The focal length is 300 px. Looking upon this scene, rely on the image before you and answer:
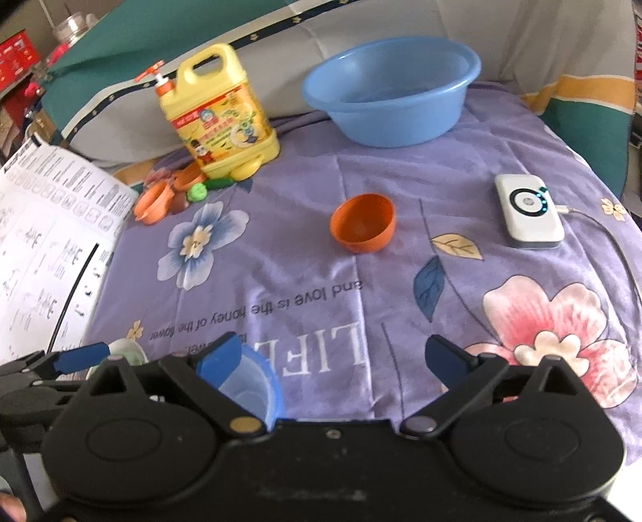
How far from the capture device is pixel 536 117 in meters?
0.359

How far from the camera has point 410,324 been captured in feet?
0.794

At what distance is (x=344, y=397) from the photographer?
8.75 inches

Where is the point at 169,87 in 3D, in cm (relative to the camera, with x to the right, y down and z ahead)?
(-26.7, -29.0, 36.8)

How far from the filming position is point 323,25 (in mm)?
416

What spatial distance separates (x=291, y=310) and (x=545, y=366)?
0.801 feet

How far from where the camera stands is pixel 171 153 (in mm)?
563

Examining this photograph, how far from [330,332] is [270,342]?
0.060m

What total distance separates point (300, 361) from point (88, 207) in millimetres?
676

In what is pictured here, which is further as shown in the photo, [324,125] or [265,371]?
[324,125]

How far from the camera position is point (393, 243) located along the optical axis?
298mm

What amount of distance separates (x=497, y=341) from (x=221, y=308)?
28.2 cm

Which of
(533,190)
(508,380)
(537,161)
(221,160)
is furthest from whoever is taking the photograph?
(221,160)

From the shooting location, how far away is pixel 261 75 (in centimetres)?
48.7

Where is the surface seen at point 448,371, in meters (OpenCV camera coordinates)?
(0.045, 0.041, 0.103)

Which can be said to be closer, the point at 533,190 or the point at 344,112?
the point at 533,190

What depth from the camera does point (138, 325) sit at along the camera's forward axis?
14.04 inches

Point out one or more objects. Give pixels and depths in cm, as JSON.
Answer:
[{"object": "small orange bowl", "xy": [364, 223], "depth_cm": 31.5}]
